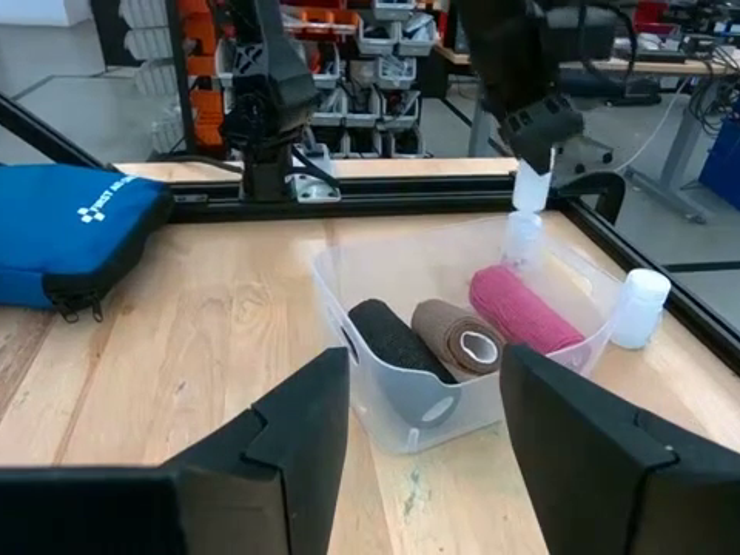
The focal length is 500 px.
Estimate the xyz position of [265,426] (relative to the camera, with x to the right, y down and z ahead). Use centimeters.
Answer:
(-1.4, 2.0, 6.8)

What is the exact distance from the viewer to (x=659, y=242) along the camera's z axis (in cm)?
237.9

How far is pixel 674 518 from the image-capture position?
2.05 inches

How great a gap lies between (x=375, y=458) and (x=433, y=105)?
12.320 feet

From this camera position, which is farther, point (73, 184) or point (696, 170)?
point (696, 170)

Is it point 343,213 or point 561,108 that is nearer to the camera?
point 561,108

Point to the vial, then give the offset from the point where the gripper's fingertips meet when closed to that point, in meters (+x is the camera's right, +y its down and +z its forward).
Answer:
(532, 188), offset (0.139, -0.101, 0.350)

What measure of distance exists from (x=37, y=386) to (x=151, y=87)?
2.431 meters

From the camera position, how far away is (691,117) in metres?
2.566

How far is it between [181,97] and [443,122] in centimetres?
176.8

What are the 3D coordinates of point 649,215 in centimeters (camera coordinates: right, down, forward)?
(149.8, -33.4, 263.4)

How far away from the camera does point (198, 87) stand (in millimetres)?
2345

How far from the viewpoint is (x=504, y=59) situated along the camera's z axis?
0.392 metres

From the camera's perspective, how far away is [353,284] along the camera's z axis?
0.461 meters

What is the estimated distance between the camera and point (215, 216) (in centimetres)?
54.7

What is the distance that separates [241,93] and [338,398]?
474 millimetres

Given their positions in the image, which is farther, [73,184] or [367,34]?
[367,34]

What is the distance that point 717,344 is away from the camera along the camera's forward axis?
40.8 centimetres
